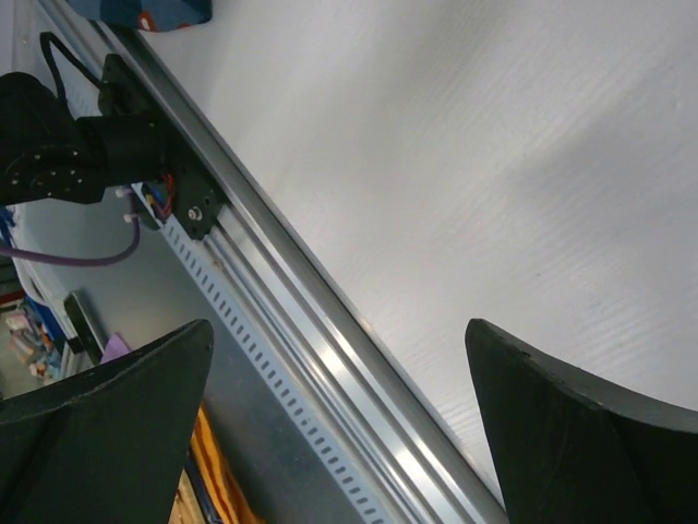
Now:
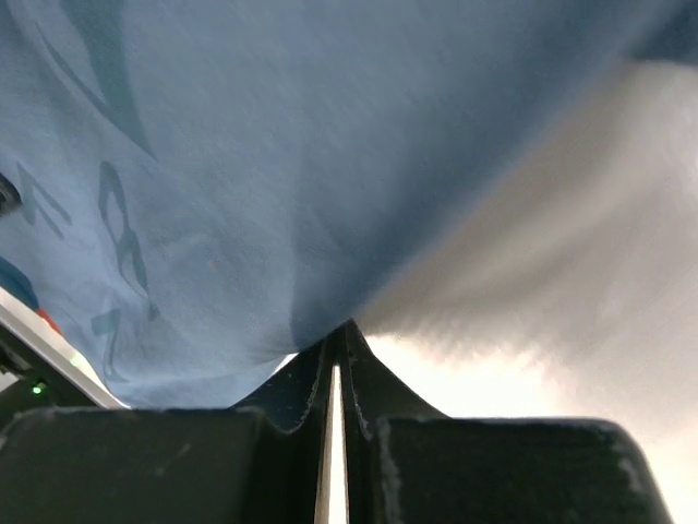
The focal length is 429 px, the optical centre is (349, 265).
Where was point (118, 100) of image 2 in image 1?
out of view
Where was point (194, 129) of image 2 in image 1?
out of view
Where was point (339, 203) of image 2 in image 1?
out of view
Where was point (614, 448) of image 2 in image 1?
on the gripper
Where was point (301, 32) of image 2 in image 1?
out of view
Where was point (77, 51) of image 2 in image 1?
out of view
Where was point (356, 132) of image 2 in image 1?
out of view
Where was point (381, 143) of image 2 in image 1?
out of view
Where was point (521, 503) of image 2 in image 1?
on the gripper
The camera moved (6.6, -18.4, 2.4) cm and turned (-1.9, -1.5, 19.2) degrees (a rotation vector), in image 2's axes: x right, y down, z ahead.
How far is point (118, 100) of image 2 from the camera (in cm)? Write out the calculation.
Same point in image 1: out of view, so can't triangulate
Estimated depth ≈ 13.6 cm
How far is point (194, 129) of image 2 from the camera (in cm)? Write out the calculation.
Same point in image 1: out of view, so can't triangulate
Estimated depth ≈ 12.6 cm
